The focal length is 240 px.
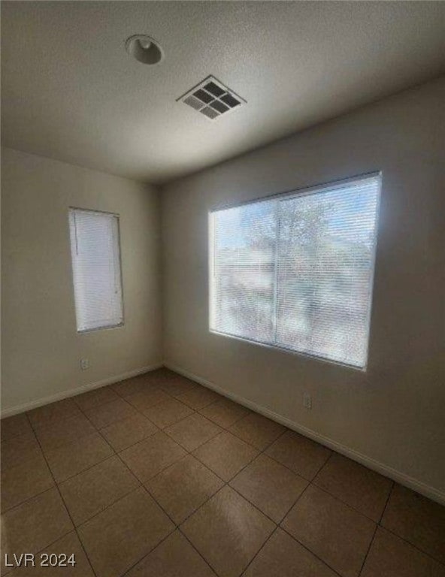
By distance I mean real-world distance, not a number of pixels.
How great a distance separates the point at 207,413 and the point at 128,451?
0.82 m

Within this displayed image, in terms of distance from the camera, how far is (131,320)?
339 centimetres

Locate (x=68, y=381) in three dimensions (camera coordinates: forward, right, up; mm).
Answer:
(2855, -1797, -1085)

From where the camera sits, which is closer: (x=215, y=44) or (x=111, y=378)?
(x=215, y=44)

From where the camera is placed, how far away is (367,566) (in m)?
1.24

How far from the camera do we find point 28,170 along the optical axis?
2.45m

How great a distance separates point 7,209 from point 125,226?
3.84ft

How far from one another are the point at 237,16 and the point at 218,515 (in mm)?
2657

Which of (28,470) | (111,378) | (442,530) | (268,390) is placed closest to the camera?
(442,530)

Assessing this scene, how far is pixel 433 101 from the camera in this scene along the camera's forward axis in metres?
1.49

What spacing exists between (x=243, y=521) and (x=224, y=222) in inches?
99.9

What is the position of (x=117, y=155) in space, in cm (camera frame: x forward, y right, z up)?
(251, -108, 137)

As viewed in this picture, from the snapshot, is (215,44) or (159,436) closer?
(215,44)

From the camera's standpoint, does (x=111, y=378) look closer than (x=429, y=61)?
No

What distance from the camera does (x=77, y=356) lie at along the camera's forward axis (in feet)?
9.52

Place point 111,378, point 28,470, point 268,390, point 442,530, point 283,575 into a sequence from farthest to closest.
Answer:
point 111,378 > point 268,390 > point 28,470 > point 442,530 > point 283,575

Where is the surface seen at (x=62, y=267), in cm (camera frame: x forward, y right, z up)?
(271, -178, 24)

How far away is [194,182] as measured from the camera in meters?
3.06

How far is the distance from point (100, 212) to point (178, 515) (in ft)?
9.91

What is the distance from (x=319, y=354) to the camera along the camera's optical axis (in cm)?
210

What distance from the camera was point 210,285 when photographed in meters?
2.97

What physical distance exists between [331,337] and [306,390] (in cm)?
54

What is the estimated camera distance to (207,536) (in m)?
1.37
